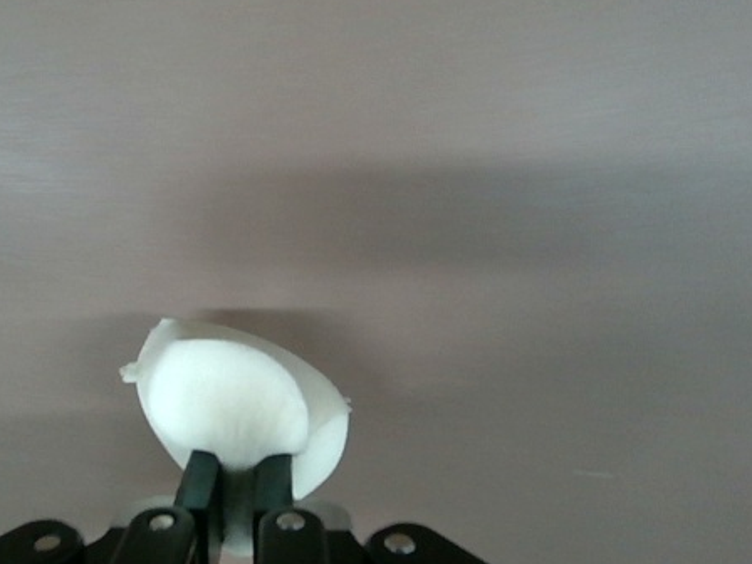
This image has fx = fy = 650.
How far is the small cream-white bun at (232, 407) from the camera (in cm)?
15.5
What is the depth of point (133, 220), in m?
0.182
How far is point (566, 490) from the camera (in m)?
0.198
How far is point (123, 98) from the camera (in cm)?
17.8
